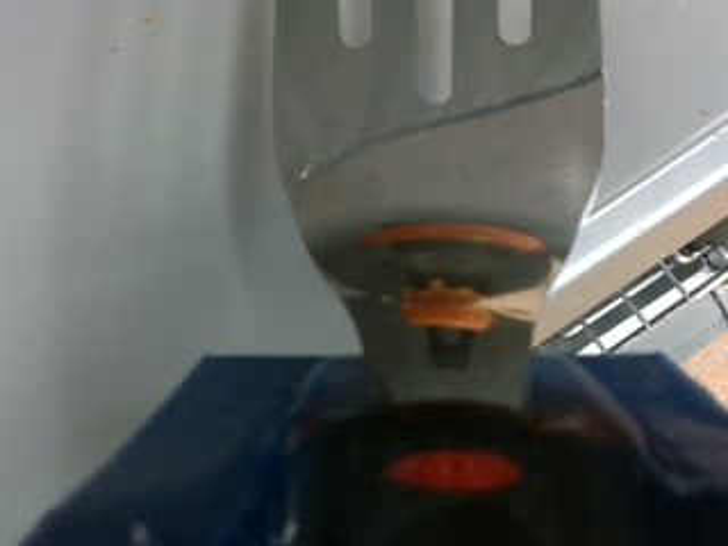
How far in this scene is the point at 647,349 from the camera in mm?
306

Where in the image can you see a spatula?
(444, 205)

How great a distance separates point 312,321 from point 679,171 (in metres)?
0.080

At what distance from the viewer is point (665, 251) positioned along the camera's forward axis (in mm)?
154

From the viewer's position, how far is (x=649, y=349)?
306mm

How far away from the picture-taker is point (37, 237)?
139 millimetres

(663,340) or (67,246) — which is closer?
(67,246)

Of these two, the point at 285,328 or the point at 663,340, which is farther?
the point at 663,340

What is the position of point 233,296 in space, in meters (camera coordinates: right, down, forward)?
(-0.028, 0.005, 0.136)

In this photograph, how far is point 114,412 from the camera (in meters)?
0.132

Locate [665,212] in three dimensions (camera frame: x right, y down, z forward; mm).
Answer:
(59, -12, 142)

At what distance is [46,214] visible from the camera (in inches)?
5.52

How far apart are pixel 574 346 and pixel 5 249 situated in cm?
19.4

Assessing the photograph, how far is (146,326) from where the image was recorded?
135 millimetres

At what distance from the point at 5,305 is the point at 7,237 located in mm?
14

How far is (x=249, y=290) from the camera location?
13.7 centimetres

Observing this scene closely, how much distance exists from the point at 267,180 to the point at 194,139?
0.057 feet
